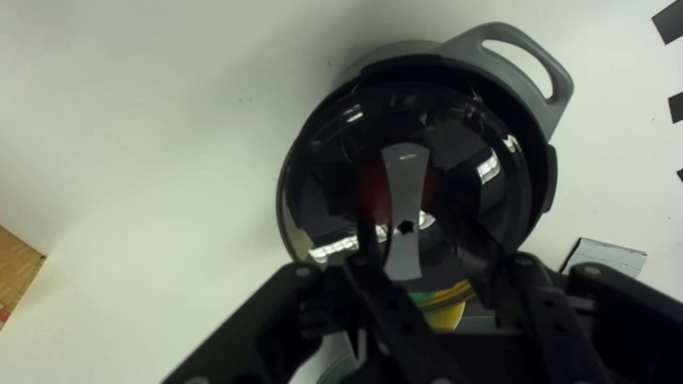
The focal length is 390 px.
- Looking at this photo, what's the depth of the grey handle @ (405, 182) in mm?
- About 155 mm.
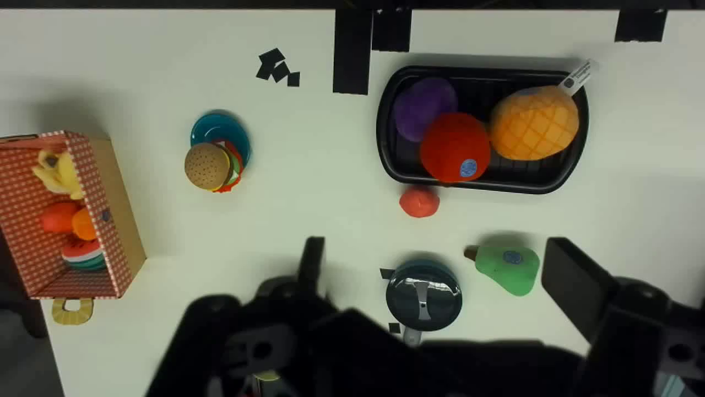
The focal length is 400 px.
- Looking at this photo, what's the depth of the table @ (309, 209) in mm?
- About 630 mm.
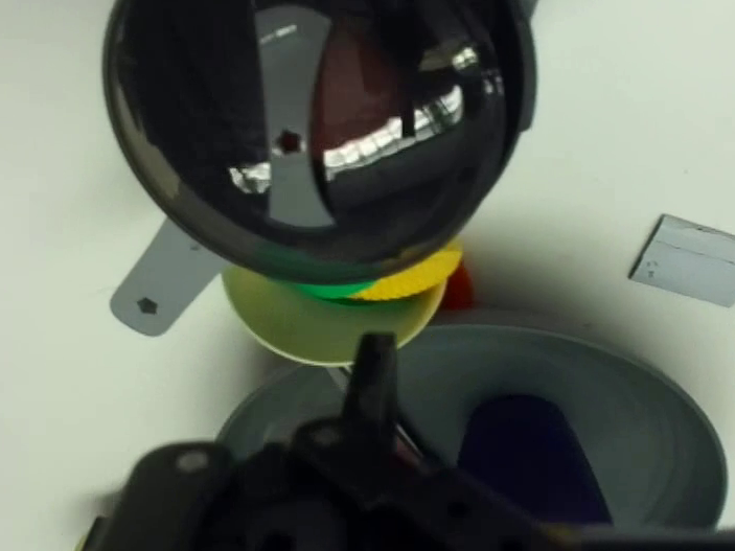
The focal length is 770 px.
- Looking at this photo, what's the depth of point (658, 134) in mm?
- About 300 mm.
